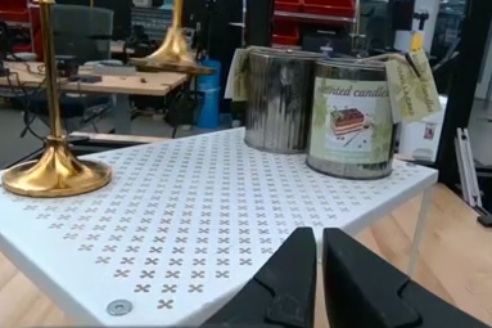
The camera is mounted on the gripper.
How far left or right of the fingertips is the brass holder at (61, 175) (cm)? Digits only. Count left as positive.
15.4

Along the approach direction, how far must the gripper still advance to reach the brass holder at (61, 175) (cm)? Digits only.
15.5

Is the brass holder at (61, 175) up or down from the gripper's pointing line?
down

